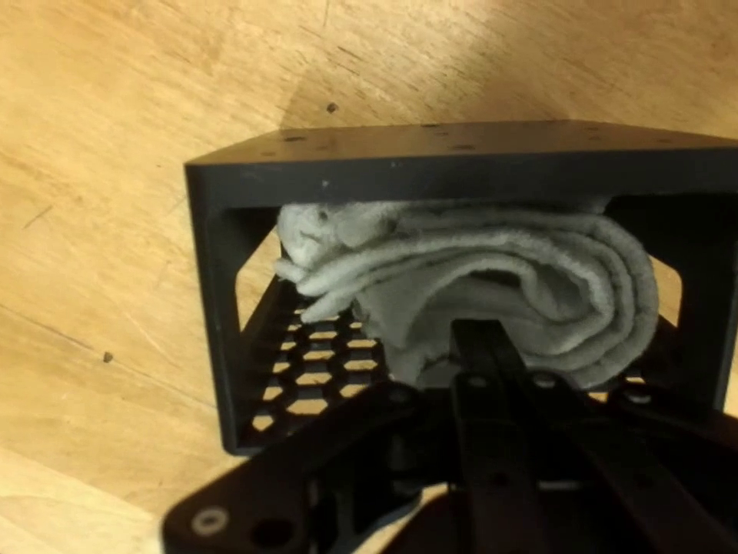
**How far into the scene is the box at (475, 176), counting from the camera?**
Roughly 13.0 cm

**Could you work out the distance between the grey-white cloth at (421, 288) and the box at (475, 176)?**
Roughly 4.8 cm

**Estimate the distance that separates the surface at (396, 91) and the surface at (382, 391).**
Roughly 16.8 cm

